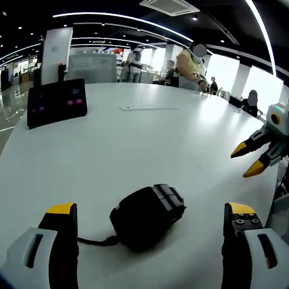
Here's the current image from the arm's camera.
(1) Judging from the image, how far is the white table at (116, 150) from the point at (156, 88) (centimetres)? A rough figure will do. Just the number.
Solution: 89
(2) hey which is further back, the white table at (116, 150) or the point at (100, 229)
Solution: white table at (116, 150)
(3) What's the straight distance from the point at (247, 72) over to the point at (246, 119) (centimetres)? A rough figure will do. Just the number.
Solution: 460
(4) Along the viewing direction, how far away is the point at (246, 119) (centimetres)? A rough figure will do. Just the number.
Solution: 92
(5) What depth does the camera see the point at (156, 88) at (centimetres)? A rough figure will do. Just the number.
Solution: 102
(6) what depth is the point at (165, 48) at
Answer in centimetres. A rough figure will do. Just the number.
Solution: 504
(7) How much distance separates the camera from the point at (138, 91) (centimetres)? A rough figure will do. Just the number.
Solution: 82
